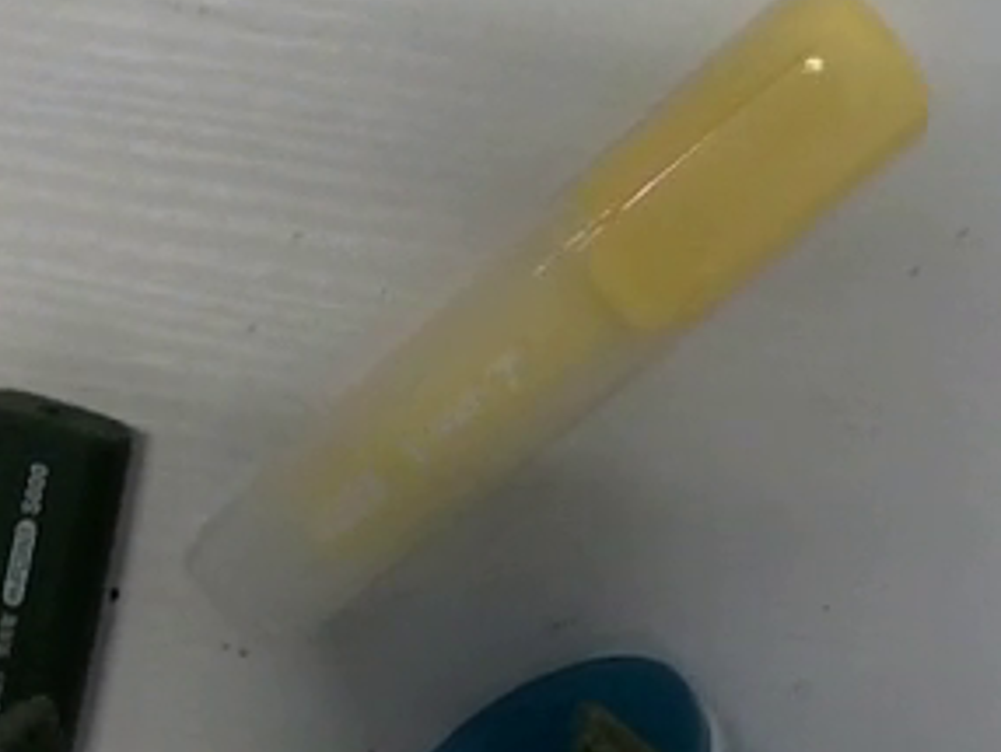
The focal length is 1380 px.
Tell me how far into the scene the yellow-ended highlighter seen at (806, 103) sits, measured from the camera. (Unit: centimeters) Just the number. 16.8
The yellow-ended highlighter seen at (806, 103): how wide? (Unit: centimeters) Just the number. 2.4
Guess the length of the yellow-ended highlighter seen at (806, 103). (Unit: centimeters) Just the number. 12.4
